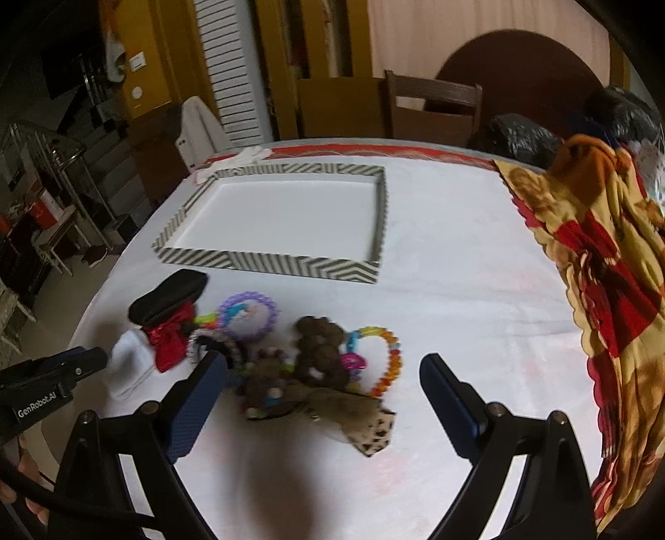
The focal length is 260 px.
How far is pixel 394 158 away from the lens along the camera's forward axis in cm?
48.8

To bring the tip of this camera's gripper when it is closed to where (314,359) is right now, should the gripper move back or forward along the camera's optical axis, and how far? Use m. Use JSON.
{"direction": "forward", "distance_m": 0.090}

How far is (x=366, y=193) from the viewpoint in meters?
0.397

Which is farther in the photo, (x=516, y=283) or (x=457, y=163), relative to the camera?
(x=457, y=163)

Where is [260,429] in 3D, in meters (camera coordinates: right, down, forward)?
(-0.055, 0.132, 0.199)

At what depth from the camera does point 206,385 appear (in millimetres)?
88

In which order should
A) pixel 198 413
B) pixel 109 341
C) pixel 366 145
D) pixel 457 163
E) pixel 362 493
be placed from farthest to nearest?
pixel 366 145 → pixel 457 163 → pixel 109 341 → pixel 362 493 → pixel 198 413

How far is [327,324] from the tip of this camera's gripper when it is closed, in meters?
0.090

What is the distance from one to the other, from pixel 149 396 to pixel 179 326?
0.093 metres

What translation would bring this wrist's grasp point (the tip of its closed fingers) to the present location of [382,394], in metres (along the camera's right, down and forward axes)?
(0.055, 0.063, 0.081)

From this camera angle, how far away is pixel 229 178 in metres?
0.459

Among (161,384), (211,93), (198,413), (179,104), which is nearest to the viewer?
(198,413)

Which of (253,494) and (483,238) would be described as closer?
(253,494)

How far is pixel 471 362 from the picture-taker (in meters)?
0.216

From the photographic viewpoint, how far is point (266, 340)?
254mm

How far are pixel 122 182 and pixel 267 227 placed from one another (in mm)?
2622

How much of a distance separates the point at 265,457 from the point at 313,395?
0.075 meters

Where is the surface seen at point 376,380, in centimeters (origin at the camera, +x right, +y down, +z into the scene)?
(5.1, 8.9, 21.9)

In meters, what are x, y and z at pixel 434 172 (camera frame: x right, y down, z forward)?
(0.229, -0.226, 0.443)

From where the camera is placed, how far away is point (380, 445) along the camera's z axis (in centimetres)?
17.5

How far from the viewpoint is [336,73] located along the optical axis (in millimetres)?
810

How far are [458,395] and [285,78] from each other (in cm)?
116.6

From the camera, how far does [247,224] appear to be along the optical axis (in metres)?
0.378

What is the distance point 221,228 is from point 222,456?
0.324 metres

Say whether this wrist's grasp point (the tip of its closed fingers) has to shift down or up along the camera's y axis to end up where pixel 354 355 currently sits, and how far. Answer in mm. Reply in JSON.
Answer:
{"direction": "down", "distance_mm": 29}

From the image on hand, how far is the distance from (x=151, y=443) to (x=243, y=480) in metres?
0.177

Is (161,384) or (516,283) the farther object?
(516,283)
